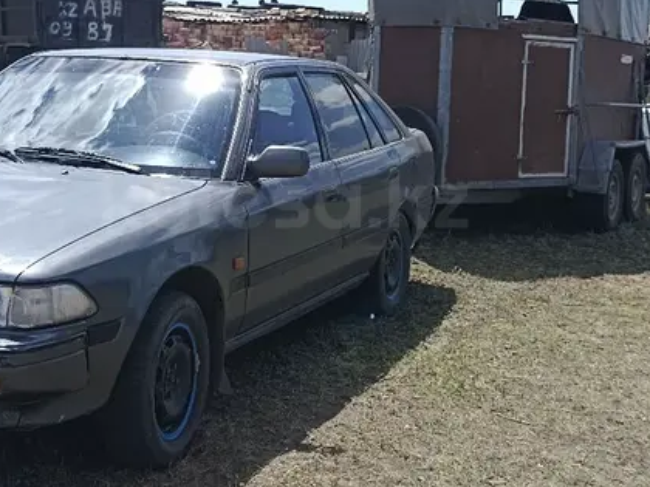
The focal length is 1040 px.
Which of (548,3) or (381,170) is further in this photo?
(548,3)

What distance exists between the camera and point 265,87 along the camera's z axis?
482cm

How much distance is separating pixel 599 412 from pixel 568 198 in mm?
5005

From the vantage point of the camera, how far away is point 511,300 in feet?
22.7

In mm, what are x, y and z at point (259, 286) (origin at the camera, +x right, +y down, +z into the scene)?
(-282, 185, 4453)

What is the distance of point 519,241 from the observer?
904 centimetres

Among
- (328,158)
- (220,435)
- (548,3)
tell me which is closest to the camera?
(220,435)

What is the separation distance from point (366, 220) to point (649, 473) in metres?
2.04

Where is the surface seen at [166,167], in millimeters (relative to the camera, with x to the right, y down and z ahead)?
(-647, -309, 4220)

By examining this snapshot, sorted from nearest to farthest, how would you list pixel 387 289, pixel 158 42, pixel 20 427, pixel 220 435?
1. pixel 20 427
2. pixel 220 435
3. pixel 387 289
4. pixel 158 42

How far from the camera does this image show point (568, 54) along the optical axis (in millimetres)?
9237

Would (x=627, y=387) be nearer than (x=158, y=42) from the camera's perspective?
Yes

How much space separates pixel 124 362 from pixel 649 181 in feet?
27.6

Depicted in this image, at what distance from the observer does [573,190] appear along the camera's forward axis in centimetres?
947

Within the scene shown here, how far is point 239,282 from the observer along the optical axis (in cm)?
424

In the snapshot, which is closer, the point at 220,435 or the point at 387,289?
the point at 220,435

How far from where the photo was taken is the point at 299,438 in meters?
4.29

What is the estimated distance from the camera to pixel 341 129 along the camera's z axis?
5506 mm

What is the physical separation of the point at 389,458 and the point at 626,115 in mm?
7389

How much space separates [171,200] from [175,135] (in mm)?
576

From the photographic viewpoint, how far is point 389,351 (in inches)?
219

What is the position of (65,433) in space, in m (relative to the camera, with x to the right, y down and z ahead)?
(-1.00, 0.74, 4.03)

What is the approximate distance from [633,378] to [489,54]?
401 cm
